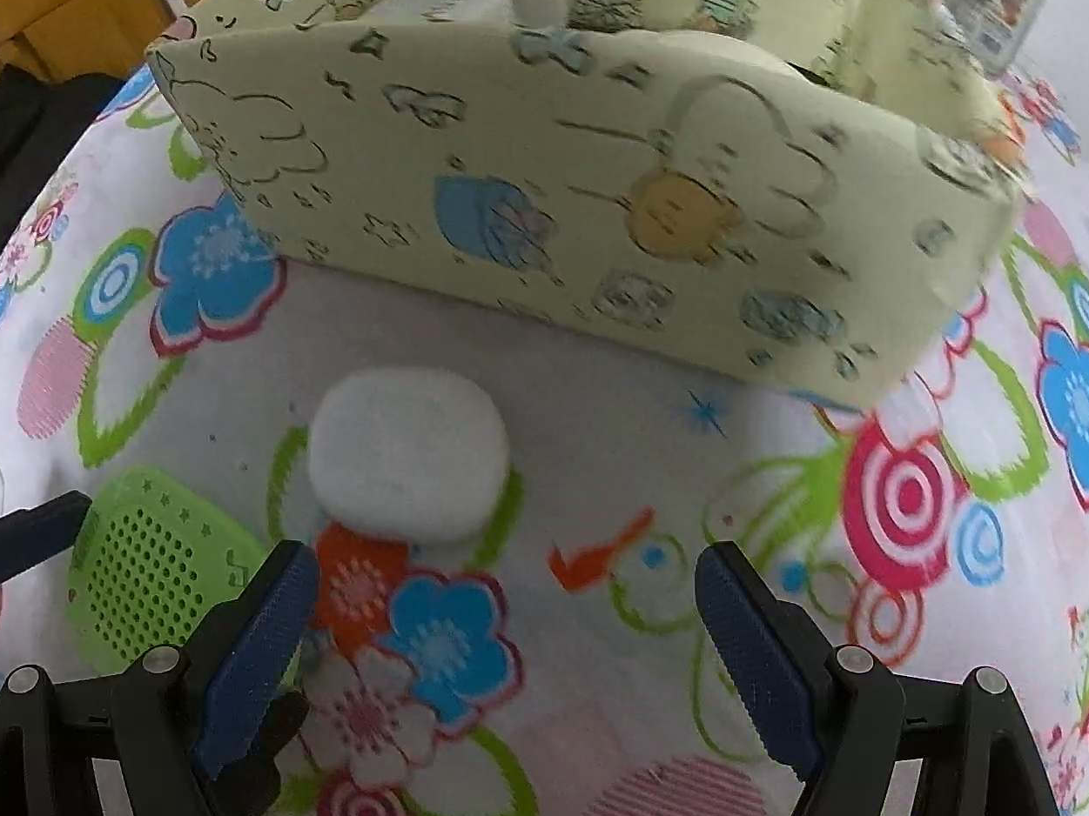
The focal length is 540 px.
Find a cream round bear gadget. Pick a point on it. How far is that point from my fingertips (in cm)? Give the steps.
Where the fingertips would meet: pixel (510, 551), depth: about 12.9 cm
Cream round bear gadget: pixel (406, 446), depth: about 13.1 cm
Ahead = object depth - fingertip depth = 13.1 - 12.9 = 0.2 cm
Right of the fingertips: about -2.6 cm
Down from the fingertips: about -2.6 cm
Straight-line distance = sqrt(ahead^2 + right^2 + down^2) = sqrt(0.2^2 + (-2.6)^2 + (-2.6)^2) = 3.7 cm
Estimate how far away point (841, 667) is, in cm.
6.4
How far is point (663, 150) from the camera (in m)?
0.08
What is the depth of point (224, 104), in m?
0.10
